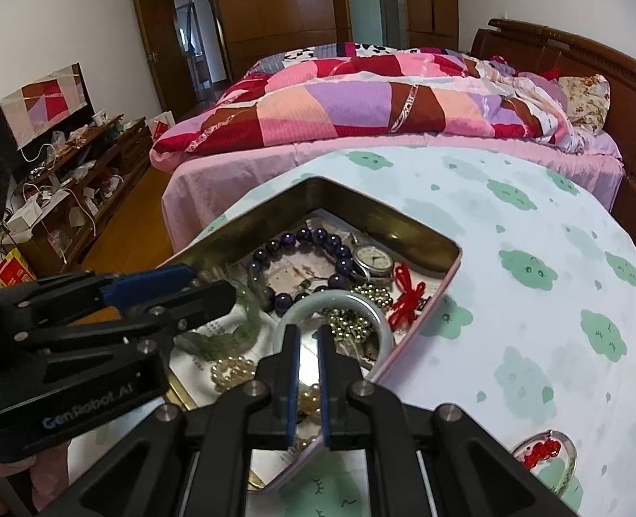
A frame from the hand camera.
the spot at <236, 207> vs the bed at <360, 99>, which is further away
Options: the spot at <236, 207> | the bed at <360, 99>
the bed at <360, 99>
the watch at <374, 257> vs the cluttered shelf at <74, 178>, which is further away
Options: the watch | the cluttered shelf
the cluttered shelf
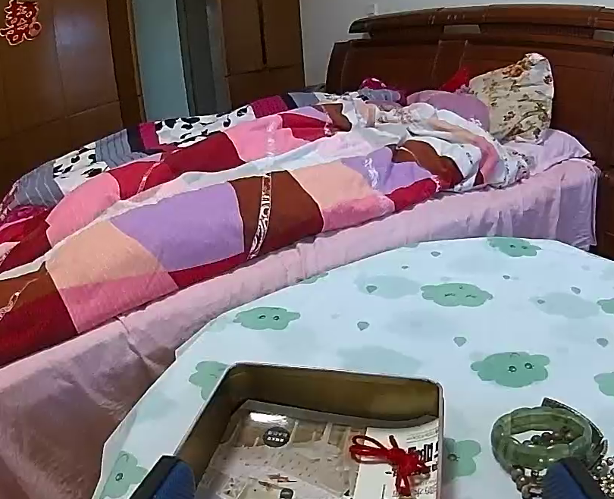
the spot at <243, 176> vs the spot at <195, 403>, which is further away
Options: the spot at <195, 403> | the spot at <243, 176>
the spot at <243, 176>
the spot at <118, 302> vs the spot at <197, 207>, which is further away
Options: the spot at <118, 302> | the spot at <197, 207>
the spot at <197, 207>
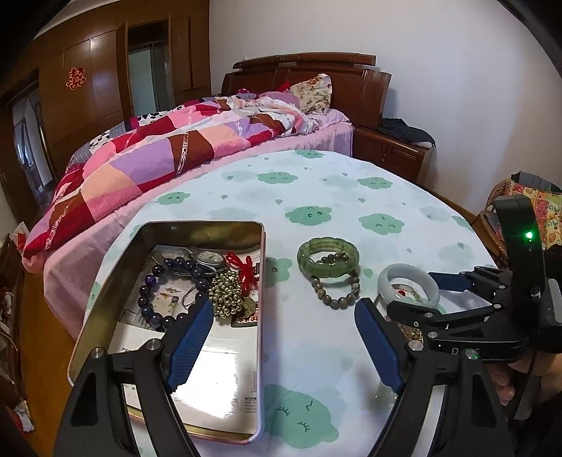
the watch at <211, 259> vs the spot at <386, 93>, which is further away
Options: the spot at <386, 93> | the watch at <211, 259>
the spot at <386, 93>
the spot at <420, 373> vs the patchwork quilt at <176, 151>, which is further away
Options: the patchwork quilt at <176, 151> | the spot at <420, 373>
the patchwork quilt at <176, 151>
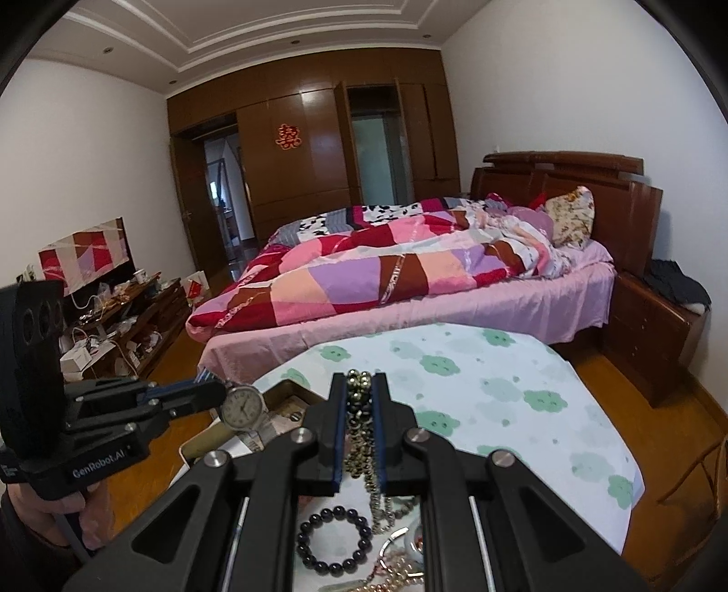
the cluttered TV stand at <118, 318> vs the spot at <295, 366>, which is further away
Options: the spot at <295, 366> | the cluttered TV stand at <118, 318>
the cluttered TV stand at <118, 318>
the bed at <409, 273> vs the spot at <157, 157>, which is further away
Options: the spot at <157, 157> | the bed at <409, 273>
the spot at <157, 157>
